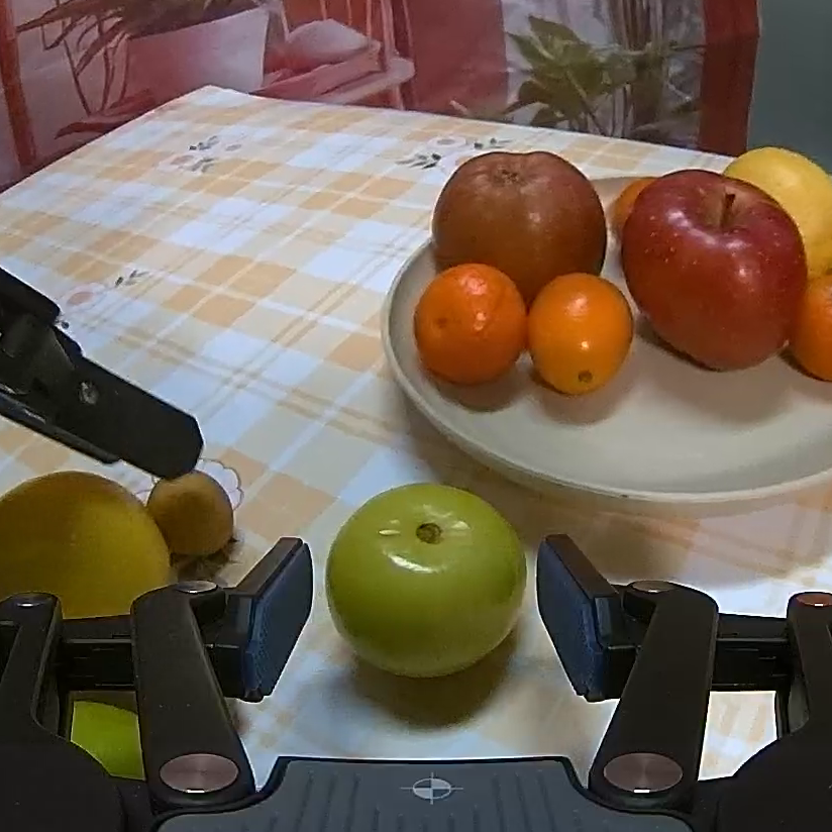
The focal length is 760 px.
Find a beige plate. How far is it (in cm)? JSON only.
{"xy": [660, 469], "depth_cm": 22.0}
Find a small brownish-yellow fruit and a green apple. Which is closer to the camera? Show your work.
Small brownish-yellow fruit: at (193, 511), depth ≈ 20.7 cm
Green apple: at (425, 580), depth ≈ 13.5 cm
Comparison: 13.5 < 20.7
Closer: green apple
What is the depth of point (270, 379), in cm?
28.8
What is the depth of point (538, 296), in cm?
24.9
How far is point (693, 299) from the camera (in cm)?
22.2
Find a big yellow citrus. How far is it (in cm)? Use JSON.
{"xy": [65, 544], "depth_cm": 16.6}
